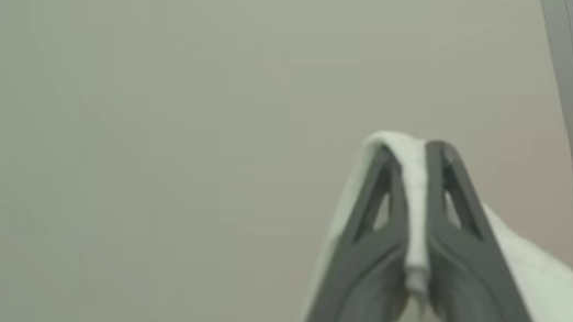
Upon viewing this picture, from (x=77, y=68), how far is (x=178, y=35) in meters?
0.059

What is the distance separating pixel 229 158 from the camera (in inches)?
13.56

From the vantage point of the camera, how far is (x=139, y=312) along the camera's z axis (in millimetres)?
354

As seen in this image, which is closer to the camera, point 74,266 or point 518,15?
point 518,15

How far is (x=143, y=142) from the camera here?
347 millimetres

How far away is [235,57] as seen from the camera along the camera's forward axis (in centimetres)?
34.1

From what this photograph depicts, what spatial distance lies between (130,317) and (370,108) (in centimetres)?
18.9

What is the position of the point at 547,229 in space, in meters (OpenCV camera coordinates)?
(0.173, 0.048, 0.336)

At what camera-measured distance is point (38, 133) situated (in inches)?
13.77

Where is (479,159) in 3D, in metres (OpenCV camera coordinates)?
(0.124, 0.001, 0.335)

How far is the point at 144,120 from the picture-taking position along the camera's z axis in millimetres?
346

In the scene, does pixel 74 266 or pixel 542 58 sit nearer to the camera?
pixel 542 58

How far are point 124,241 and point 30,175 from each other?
0.064 m

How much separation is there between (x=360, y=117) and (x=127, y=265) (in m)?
0.162

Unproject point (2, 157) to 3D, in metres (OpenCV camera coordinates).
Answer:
(-0.157, -0.003, 0.352)

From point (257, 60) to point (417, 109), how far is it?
0.340 ft

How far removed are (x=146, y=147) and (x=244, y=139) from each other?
56mm

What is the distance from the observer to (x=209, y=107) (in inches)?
13.51

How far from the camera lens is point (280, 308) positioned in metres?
0.350

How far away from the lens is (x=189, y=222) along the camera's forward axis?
348 millimetres
